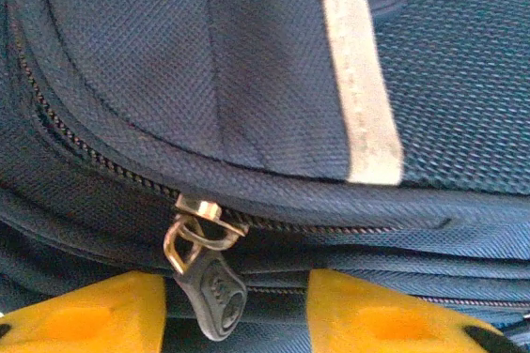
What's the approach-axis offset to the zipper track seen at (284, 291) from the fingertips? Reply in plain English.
About 0.7 cm, forward only.
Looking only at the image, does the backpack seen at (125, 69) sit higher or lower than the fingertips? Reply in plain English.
In the image, the backpack seen at (125, 69) appears higher than the fingertips.
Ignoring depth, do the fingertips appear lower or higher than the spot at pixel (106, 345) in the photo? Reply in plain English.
In the photo, the fingertips appear higher than the spot at pixel (106, 345).
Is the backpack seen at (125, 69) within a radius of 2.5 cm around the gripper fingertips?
no
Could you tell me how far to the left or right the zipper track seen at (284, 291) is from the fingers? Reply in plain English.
For the zipper track seen at (284, 291): 1.4 cm to the right.
